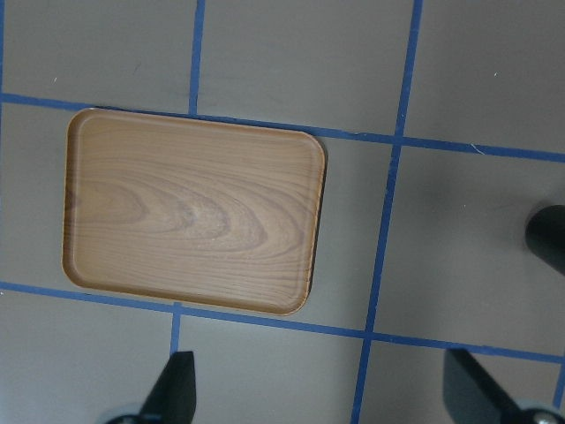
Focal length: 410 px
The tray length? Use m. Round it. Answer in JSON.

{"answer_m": 0.31}

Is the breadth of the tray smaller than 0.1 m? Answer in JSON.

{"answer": false}

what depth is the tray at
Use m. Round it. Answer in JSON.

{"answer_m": 0.50}

